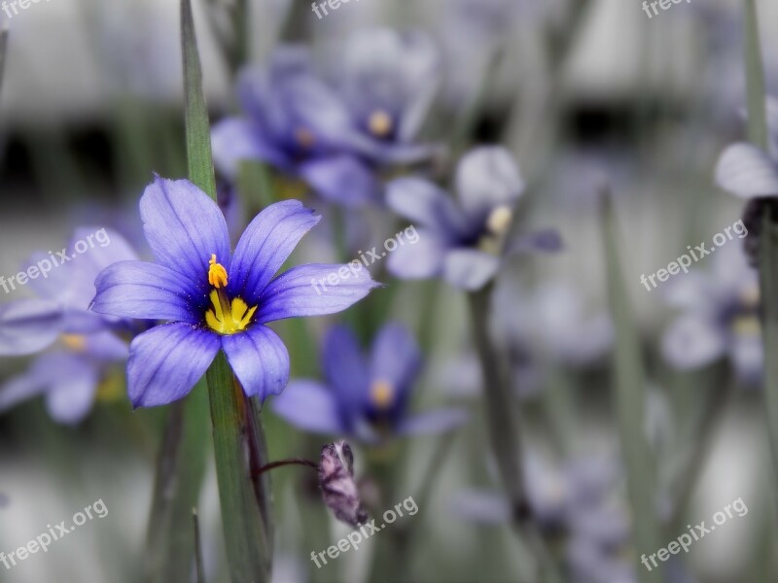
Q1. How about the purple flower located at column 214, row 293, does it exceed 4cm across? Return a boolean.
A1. false

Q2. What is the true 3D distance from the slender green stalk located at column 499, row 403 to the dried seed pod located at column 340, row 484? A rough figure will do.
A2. Roughly 4cm.

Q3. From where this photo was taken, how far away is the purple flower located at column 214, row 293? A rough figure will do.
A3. About 12cm from the camera.

